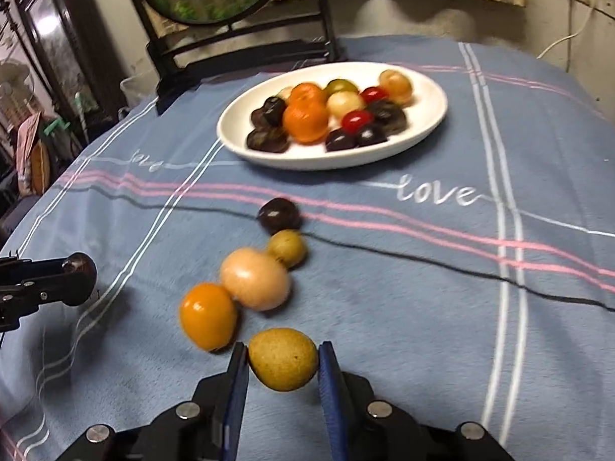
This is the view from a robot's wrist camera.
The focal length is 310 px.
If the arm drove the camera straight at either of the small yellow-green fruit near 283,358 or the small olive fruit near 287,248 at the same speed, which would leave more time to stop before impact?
the small olive fruit
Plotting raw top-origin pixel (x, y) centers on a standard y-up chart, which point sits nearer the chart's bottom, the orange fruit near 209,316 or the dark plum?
the dark plum
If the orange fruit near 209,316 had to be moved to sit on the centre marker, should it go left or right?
right
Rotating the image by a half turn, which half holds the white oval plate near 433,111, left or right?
left
